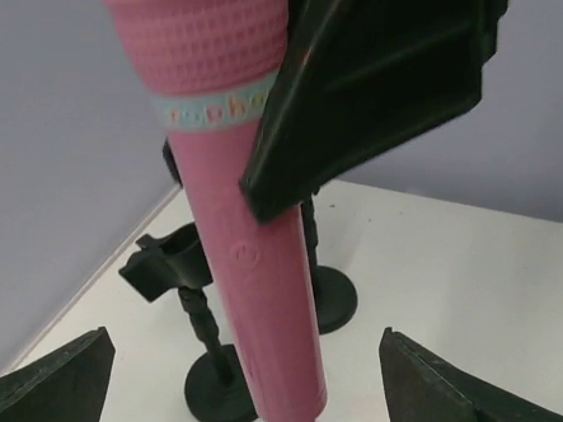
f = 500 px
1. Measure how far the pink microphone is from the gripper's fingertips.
approx. 8 centimeters
